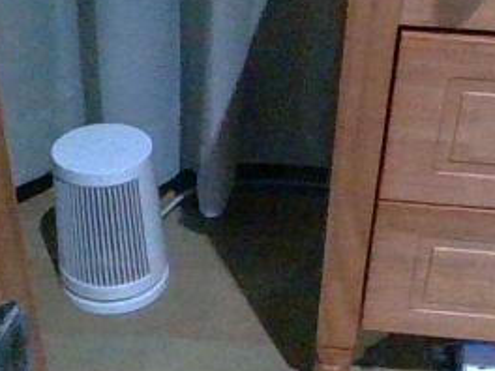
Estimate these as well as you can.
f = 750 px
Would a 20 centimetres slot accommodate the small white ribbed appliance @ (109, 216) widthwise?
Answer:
yep
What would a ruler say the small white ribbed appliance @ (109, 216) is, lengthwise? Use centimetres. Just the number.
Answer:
22.1
